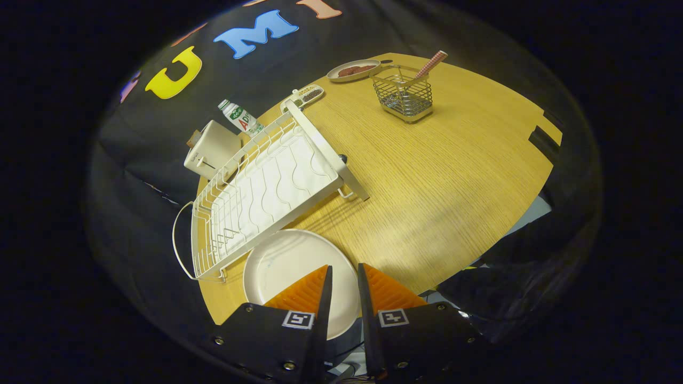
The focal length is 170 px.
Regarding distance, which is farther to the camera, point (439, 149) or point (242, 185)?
point (242, 185)

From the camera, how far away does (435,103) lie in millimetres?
243

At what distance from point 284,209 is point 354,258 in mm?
149

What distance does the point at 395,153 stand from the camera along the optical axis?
9.33 inches

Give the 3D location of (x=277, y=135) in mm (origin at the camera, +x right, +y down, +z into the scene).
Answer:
(-173, -185, 392)

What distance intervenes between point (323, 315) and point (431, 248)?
140 millimetres

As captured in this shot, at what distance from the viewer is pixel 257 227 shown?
11.30 inches

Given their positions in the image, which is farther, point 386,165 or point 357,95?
point 357,95

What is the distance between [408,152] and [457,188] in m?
0.090

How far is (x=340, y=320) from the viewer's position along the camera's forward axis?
155mm

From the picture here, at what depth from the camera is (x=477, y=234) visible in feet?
0.476

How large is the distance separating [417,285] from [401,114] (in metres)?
0.277

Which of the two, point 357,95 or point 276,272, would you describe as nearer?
point 276,272

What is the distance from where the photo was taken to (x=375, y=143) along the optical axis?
0.860ft

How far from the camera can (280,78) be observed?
1.910 feet

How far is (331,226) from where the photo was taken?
0.770 feet

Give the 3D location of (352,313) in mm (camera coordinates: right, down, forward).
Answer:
(8, 145, 154)

